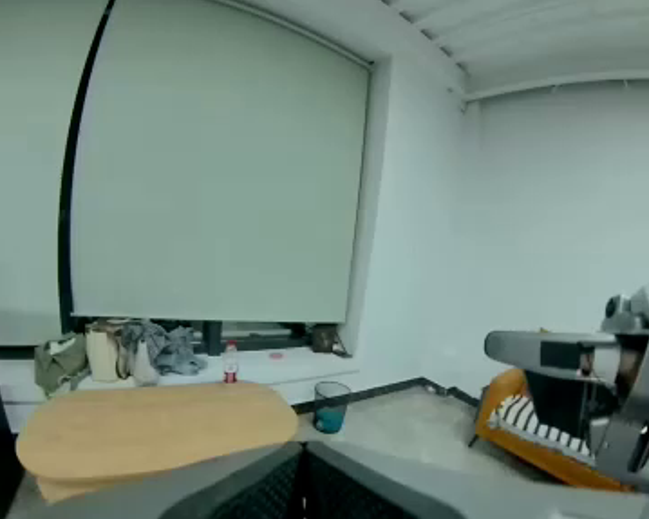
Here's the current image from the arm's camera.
Question: How far into the scene is the spot at (x=344, y=252), counting from the camera in metres? A rough figure will do.
Answer: 1.9 m

Question: Could you figure out which of the spot at (x=149, y=226) and the spot at (x=299, y=371) is farther away?
Answer: the spot at (x=299, y=371)

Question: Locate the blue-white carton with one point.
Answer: This image doesn't seem to have a blue-white carton in it.

Question: how far is it the table near (x=159, y=433) to the spot at (x=324, y=210)
(Unit: metres) A rough figure will do.
Answer: 1.5 m

